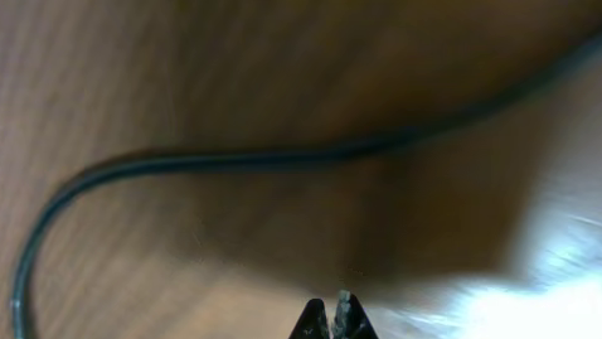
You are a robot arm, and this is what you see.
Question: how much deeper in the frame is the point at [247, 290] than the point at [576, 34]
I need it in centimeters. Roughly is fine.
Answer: 4 cm

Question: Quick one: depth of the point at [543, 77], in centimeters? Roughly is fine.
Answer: 8 cm

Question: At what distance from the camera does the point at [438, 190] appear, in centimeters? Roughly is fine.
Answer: 9 cm

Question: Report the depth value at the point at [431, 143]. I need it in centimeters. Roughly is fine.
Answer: 9 cm

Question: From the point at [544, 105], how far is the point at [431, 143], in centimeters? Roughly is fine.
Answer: 2 cm

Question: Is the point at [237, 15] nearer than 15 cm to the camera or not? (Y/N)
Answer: Y

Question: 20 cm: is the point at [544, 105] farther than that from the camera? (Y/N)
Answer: N

